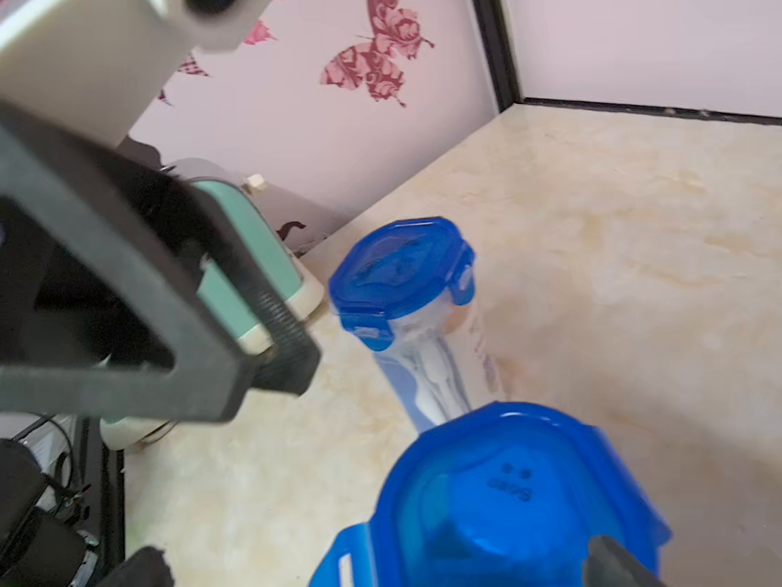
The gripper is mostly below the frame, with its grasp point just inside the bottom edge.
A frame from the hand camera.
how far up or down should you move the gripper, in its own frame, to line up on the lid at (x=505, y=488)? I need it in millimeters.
The gripper should go 32 mm down.

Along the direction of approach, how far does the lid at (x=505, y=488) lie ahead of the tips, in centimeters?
That'd be 5.0 cm.

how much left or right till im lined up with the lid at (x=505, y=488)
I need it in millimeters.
I'd say 42 mm to the right.

